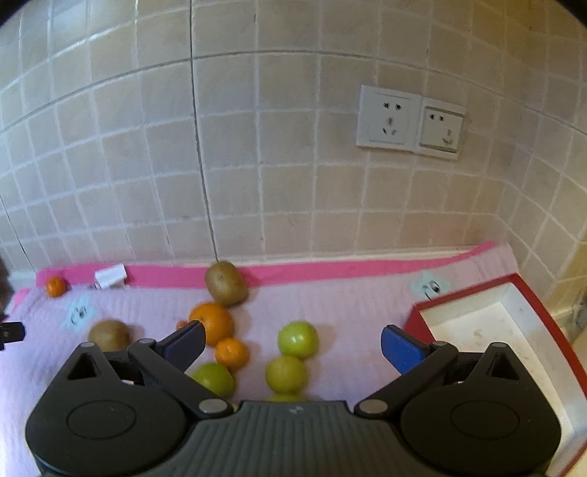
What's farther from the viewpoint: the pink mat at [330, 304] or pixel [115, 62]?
The pink mat at [330, 304]
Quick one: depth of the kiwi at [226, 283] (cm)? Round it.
~38 cm
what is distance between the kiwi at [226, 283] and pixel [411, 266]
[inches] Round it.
~12 in
